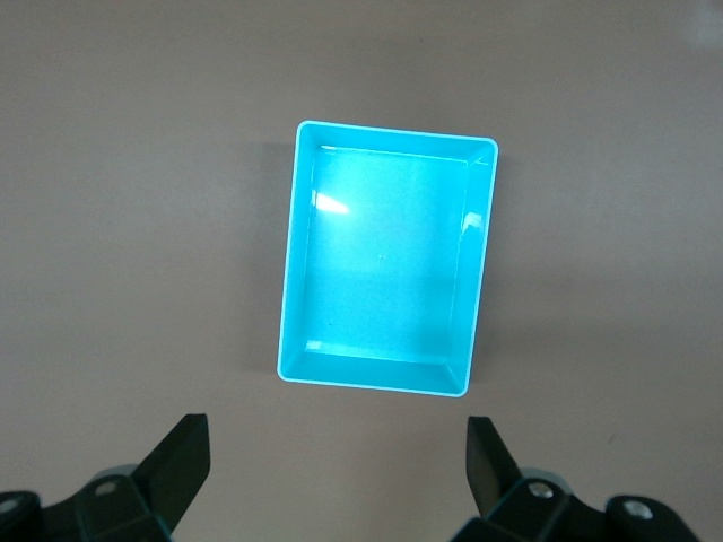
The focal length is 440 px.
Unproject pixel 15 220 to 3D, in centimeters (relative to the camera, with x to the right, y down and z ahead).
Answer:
(-50.5, -8.0, 62.6)

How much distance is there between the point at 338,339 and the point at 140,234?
325 mm

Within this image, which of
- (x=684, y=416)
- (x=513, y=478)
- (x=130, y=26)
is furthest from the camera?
(x=684, y=416)

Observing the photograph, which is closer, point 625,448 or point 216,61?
point 216,61

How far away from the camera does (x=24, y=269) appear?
0.63m

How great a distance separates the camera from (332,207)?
627 mm

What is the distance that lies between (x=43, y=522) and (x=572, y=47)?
72.8 centimetres

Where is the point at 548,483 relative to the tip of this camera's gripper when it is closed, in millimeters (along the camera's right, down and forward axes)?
(56, -10, -56)

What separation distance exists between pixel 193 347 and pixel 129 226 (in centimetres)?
19.8

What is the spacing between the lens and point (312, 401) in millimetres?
657

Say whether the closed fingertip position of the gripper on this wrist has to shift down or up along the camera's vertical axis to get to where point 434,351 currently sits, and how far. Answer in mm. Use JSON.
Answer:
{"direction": "down", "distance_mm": 51}

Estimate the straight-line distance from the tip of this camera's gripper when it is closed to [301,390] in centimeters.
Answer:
51.0

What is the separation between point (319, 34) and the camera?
1.977 ft

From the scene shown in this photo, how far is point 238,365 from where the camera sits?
0.65 metres

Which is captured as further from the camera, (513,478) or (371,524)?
(371,524)

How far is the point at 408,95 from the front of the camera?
612 mm

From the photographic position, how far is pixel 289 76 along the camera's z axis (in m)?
0.61

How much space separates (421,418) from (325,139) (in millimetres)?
427

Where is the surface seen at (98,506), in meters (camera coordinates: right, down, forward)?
(-0.062, 0.054, 0.101)

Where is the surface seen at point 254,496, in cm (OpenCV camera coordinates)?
(-17.0, 34.1, 67.2)

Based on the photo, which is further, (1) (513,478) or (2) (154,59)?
(2) (154,59)

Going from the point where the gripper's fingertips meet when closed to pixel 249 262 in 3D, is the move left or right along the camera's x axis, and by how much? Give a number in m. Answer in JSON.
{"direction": "left", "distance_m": 0.158}

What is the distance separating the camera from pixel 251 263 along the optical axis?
25.00 inches

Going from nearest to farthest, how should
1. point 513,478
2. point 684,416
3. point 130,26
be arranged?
point 513,478 → point 130,26 → point 684,416

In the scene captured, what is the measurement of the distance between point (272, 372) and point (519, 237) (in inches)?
16.24

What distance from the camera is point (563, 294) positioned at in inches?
25.31

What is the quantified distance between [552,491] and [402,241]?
539 millimetres
